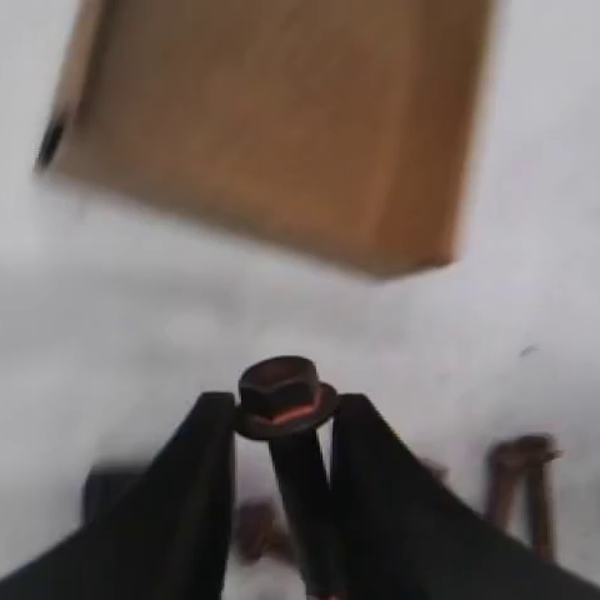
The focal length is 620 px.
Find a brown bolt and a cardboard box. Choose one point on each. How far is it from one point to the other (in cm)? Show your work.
Brown bolt: at (538, 449), depth ≈ 27.5 cm
Cardboard box: at (301, 124), depth ≈ 23.3 cm
Gap in the image plane ≈ 17.1 cm
Depth gap = 27.5 - 23.3 = 4.2 cm
Straight-line distance = sqrt(gap in the image plane^2 + depth gap^2) = sqrt(17.1^2 + 4.2^2) = 17.6 cm
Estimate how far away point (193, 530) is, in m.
0.073
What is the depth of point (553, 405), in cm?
29.2
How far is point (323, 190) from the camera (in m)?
0.236
